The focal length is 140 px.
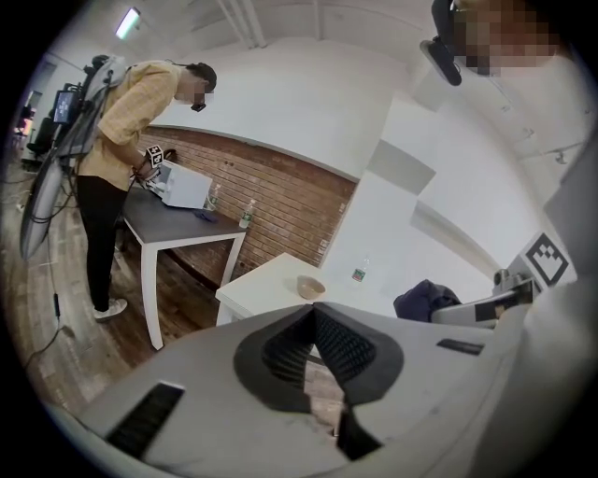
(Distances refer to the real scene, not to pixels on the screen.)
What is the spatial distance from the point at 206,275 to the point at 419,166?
1.856 m

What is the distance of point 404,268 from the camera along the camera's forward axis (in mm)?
958

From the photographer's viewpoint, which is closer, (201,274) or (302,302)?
(302,302)

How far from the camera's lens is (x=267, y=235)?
1.071 meters

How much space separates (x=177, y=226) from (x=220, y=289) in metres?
0.459

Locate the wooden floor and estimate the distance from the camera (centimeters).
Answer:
(196,297), 100.0 centimeters

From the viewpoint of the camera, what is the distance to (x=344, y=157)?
33.08 inches

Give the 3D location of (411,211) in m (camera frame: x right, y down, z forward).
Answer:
(0.676, -0.157, 0.764)

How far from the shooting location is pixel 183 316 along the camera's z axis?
762 millimetres

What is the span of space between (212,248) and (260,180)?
73.9 cm

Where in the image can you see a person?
(127, 159)

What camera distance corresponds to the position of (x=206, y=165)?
43.15 inches

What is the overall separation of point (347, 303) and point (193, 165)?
5.675 feet

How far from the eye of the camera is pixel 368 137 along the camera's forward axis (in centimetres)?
80.4

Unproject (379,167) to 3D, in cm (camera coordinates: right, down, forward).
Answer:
(45.5, -41.9, 75.0)

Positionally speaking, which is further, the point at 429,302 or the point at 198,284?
the point at 198,284

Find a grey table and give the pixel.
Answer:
(168,219)

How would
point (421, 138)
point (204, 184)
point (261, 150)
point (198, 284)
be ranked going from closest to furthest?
point (421, 138), point (204, 184), point (261, 150), point (198, 284)

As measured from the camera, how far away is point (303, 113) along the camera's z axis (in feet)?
2.764

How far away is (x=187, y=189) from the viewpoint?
2.314 ft
